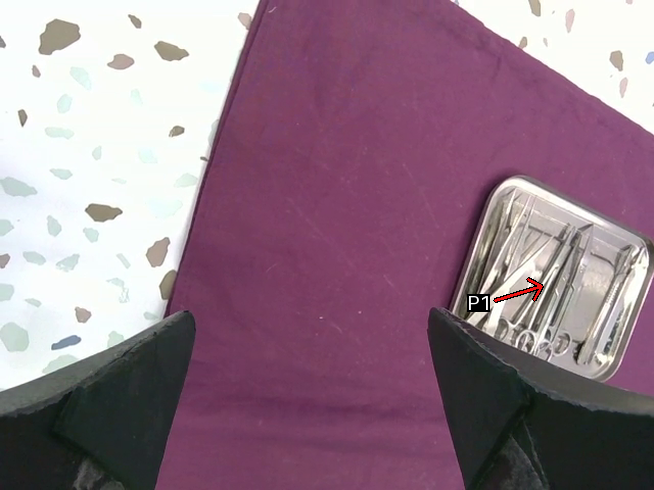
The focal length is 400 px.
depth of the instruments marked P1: 37.9 cm
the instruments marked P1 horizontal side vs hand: Right
